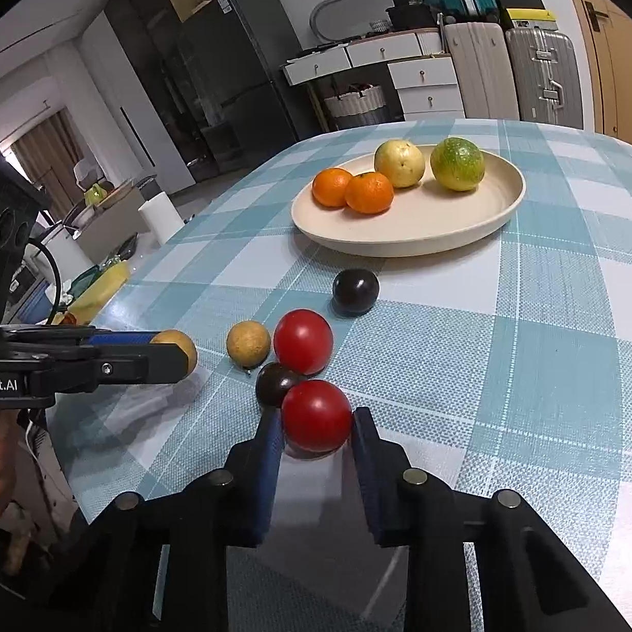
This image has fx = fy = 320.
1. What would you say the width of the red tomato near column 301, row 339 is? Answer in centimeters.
about 3.0 centimeters
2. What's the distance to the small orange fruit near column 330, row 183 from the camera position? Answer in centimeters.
about 25.5 centimeters
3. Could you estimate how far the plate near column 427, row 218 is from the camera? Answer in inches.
about 8.6 inches
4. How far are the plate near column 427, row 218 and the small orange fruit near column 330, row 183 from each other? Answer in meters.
about 0.093 meters
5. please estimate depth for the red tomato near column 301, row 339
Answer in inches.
about 5.7 inches
